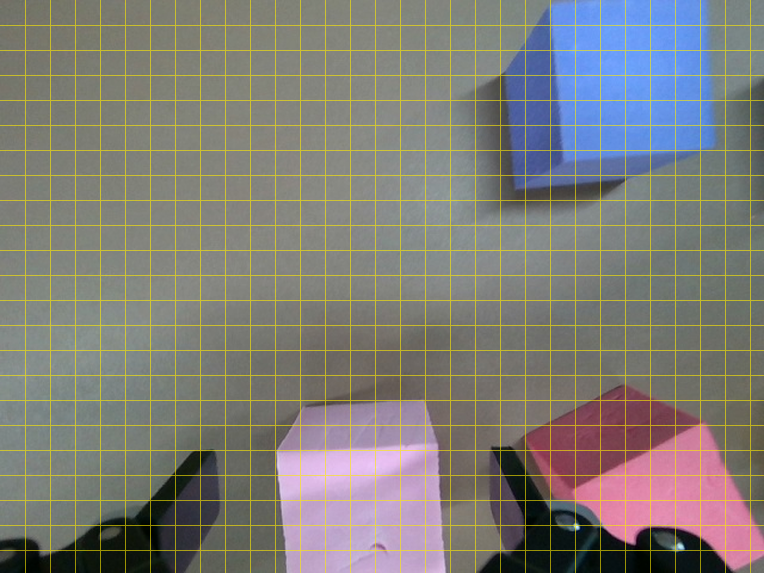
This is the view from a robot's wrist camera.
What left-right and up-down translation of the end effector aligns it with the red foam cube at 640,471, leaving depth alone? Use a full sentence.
For the TCP to aim directly at the red foam cube at 640,471, the required in-plane correction is 11.3 cm to the right and 1.5 cm down.
